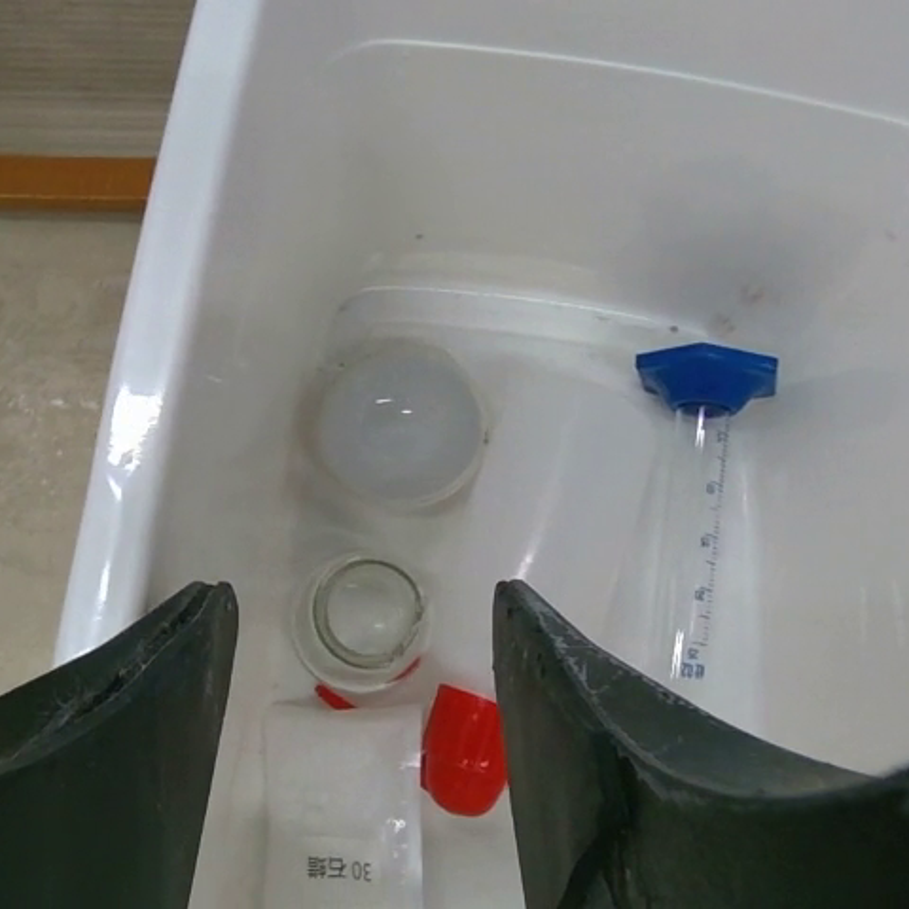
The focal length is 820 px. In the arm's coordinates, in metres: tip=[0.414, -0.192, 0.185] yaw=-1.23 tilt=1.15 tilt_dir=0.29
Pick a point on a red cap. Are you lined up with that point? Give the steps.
Red cap: at (464, 766)
Spot straight below the gripper: (329, 654)
Error right in the picture ~ 0.044 m
Error up in the picture ~ -0.037 m
Picture right, in the arm's axes = (cos(yaw), sin(yaw)) = (cos(-1.23), sin(-1.23)) = (0.334, -0.942)
Picture up, in the arm's axes = (-sin(yaw), cos(yaw)) = (0.942, 0.334)
Move = error right * picture right + error up * picture up = 0.044 * (0.334, -0.942) + (-0.037) * (0.942, 0.334) = (-0.020, -0.054) m
Goal = tip + move = (0.414, -0.192) + (-0.020, -0.054) = (0.394, -0.246) m
Length of the move = sqrt((-0.020)**2 + (-0.054)**2) = 0.058 m
Lined up (within 0.02 m)? 0.058 >= 0.02, so no
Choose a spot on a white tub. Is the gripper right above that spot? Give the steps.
White tub: at (860, 188)
Spot straight below the gripper: (329, 654)
Error right in the picture ~ 0.159 m
Error up in the picture ~ 0.138 m
Picture right, in the arm's axes = (cos(yaw), sin(yaw)) = (cos(-1.23), sin(-1.23)) = (0.334, -0.942)
Picture up, in the arm's axes = (-sin(yaw), cos(yaw)) = (0.942, 0.334)
Move = error right * picture right + error up * picture up = 0.159 * (0.334, -0.942) + 0.138 * (0.942, 0.334) = (0.183, -0.104) m
Goal = tip + move = (0.414, -0.192) + (0.183, -0.104) = (0.597, -0.296) m
Length of the move = sqrt(0.183**2 + (-0.104)**2) = 0.210 m
Lined up (within 0.02 m)? 0.210 >= 0.02, so no
